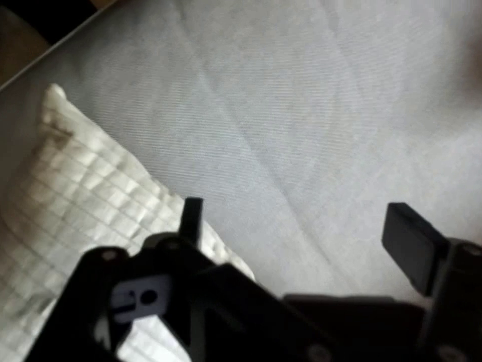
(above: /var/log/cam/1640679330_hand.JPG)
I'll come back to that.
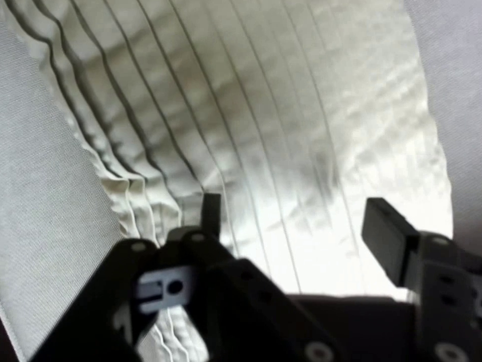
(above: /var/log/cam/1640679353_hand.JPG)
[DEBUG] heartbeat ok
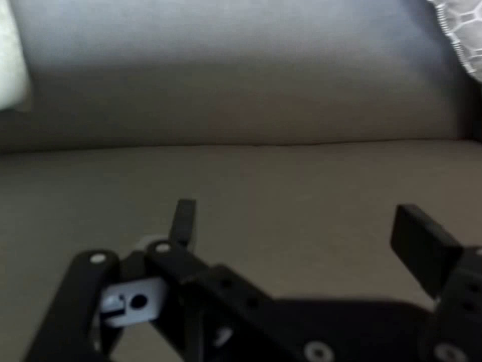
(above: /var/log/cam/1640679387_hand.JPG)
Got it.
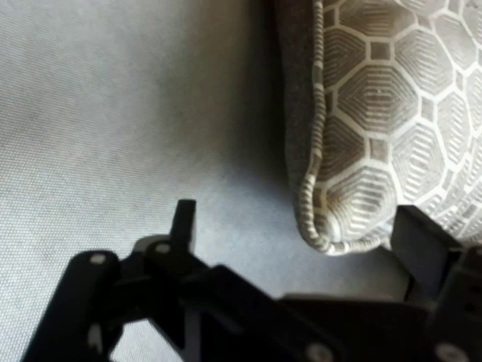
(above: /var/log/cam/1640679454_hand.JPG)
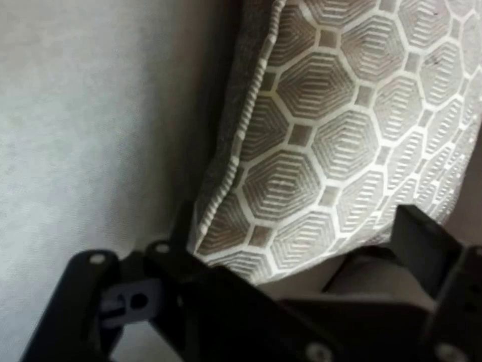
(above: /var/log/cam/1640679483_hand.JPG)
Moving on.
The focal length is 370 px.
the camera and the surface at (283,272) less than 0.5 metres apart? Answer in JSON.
{"value": true}
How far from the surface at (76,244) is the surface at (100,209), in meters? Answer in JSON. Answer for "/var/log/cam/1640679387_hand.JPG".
{"value_m": 0.051}
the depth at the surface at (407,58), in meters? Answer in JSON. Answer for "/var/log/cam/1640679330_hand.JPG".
{"value_m": 0.402}
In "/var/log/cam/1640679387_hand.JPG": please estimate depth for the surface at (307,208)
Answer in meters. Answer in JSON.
{"value_m": 0.416}
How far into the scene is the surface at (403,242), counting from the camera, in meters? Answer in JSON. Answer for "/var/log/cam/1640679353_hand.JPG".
{"value_m": 0.133}
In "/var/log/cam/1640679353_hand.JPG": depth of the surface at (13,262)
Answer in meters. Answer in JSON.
{"value_m": 0.315}
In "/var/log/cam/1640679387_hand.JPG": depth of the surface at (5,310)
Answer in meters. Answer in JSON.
{"value_m": 0.274}
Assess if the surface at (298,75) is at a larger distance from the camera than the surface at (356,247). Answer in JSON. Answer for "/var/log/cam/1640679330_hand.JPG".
{"value": false}
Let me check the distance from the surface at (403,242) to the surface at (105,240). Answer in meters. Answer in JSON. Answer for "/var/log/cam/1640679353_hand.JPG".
{"value_m": 0.246}
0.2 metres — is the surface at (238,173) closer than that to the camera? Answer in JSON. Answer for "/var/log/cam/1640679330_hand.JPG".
{"value": false}
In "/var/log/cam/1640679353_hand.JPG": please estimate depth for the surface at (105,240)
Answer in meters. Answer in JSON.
{"value_m": 0.306}
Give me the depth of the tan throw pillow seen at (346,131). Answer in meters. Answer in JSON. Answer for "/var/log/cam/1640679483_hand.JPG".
{"value_m": 0.229}
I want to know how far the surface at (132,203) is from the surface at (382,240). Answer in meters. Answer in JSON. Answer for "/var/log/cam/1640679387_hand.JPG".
{"value_m": 0.263}
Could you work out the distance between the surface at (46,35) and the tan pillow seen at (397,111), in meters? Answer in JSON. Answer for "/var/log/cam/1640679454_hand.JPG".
{"value_m": 0.205}
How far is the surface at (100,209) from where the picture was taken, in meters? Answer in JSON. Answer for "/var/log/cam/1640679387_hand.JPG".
{"value_m": 0.375}
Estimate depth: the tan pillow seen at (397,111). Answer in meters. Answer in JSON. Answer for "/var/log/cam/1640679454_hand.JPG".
{"value_m": 0.217}
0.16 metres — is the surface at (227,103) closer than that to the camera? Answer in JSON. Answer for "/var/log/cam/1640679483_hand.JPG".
{"value": false}
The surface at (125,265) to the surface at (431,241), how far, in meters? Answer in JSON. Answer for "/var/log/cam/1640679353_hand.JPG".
{"value_m": 0.098}
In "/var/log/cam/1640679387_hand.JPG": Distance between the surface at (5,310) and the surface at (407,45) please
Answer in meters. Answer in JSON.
{"value_m": 0.556}
